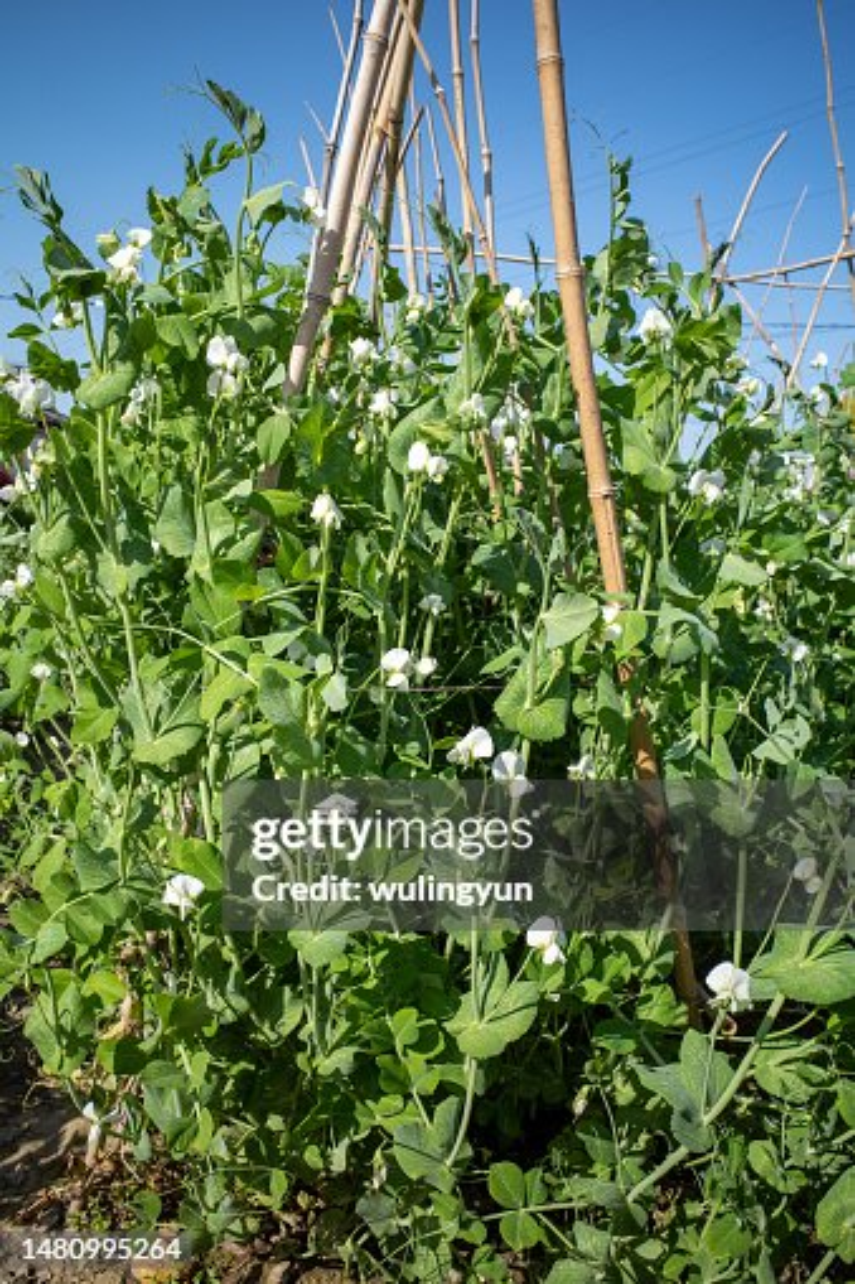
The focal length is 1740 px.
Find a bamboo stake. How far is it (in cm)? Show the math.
Position in the image: (372, 160)
Edges: (339, 301), (399, 16)
Size in pixels = √((399 − 339)² + (301 − 16)²) = 291 px
True size ≈ 50.8 cm
Depth = focal length × true size / size in pixels = 1740 × 50.8 / 291 = 303.8 cm
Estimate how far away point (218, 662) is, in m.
2.35
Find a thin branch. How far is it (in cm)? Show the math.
Position in the image: (419, 192)
Edges: (412, 89), (430, 296)
Size in pixels = √((430 − 412)² + (296 − 89)²) = 208 px
True size ≈ 46.1 cm
Depth = focal length × true size / size in pixels = 1740 × 46.1 / 208 = 385.6 cm
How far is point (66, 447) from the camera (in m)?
2.38
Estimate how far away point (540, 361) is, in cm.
267.9
